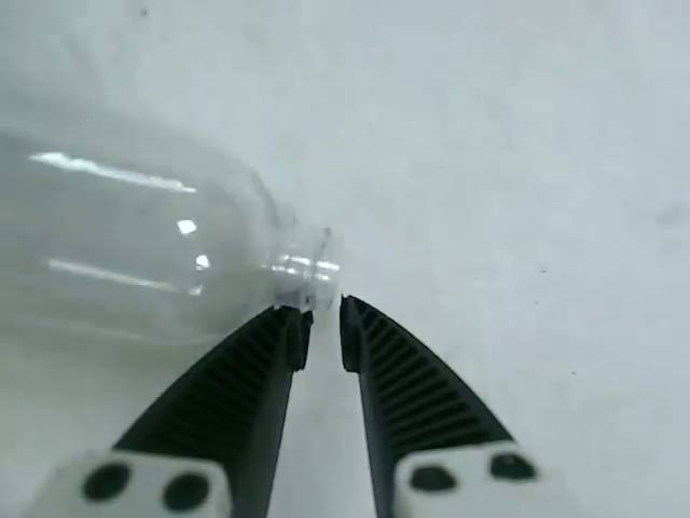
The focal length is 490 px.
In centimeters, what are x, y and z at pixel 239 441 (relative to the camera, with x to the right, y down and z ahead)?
(-1.7, 3.3, 8.6)

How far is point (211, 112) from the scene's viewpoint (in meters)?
0.12

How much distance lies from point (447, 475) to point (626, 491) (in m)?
0.13

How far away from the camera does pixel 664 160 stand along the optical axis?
0.444ft

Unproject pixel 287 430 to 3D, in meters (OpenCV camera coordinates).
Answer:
(-0.016, 0.054, 0.149)

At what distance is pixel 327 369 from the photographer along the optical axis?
0.14 m

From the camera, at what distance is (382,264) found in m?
0.14

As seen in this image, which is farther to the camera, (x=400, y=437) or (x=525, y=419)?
(x=525, y=419)

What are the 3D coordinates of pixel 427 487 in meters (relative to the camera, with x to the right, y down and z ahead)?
(0.013, 0.035, 0.074)

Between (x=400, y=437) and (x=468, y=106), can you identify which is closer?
(x=400, y=437)

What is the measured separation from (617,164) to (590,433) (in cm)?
8.7

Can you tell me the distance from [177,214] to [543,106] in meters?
0.10

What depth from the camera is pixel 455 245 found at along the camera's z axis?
0.449 ft

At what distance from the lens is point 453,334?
145 mm

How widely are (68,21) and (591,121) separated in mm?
131

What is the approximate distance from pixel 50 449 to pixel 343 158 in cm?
11.8

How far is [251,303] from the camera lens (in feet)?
0.44

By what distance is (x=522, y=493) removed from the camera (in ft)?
0.24

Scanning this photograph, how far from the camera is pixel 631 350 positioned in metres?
0.15

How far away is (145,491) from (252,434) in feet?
0.07

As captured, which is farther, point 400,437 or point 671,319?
point 671,319
